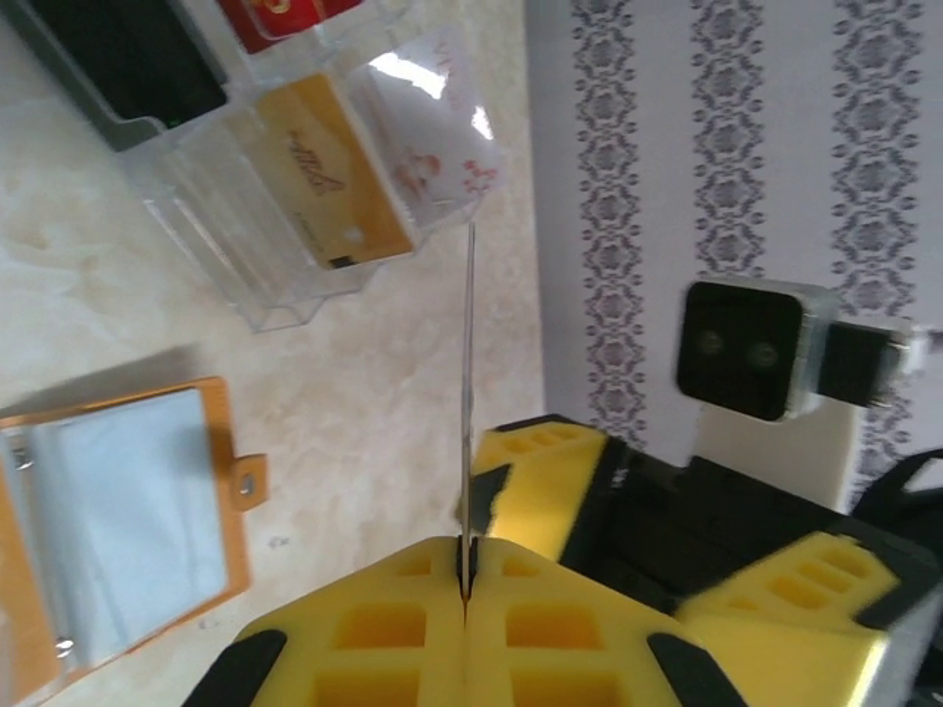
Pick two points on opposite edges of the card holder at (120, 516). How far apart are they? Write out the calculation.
Physical size ≈ 9.8 cm
Opposite edges: (111, 398), (148, 640)
Size in the image = √((148 − 111)² + (640 − 398)²) = 245 px
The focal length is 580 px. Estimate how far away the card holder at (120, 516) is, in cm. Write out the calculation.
Depth = focal length × physical size / size in the image = 580 × 9.8 / 245 = 23.2 cm
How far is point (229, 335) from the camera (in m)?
0.285
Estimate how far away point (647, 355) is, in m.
0.700
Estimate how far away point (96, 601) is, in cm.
21.3
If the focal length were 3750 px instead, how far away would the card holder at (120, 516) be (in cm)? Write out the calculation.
Depth = focal length × physical size / size in the image = 3750 × 9.8 / 245 = 150.0 cm
